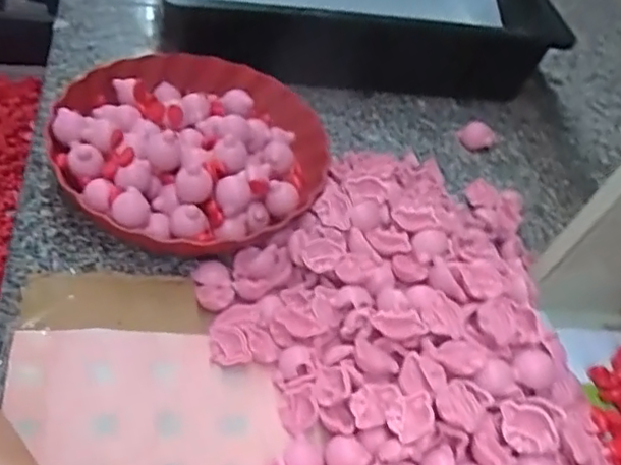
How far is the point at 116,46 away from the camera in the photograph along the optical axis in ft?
2.230

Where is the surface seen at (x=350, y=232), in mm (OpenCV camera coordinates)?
(30, 2, 482)

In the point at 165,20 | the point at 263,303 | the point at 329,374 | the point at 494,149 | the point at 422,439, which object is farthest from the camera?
the point at 494,149

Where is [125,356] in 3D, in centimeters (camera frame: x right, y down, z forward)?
(-13.4, 9.0, 41.3)

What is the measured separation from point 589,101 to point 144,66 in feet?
1.792

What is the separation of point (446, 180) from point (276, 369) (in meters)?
0.308

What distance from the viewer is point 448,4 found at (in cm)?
86.6

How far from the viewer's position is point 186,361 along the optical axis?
0.421 meters

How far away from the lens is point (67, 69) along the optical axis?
0.644 m

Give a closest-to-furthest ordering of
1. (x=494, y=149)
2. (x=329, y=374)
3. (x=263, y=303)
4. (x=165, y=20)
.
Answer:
(x=329, y=374) < (x=263, y=303) < (x=165, y=20) < (x=494, y=149)

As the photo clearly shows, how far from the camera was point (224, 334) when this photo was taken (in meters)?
0.427

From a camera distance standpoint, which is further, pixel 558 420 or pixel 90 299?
pixel 90 299

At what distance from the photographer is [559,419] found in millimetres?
388

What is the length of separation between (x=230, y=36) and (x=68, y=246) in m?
0.290

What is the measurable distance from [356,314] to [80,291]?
8.16 inches

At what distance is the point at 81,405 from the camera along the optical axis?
0.386m

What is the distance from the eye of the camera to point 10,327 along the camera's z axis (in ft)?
1.337

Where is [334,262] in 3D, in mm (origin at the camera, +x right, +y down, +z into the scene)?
(17, 24, 470)

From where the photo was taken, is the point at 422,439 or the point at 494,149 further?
the point at 494,149

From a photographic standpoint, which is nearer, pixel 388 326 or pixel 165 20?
pixel 388 326

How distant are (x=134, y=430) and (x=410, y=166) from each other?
36.3 centimetres

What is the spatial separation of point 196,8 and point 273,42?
8.5 cm

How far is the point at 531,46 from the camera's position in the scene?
27.60 inches
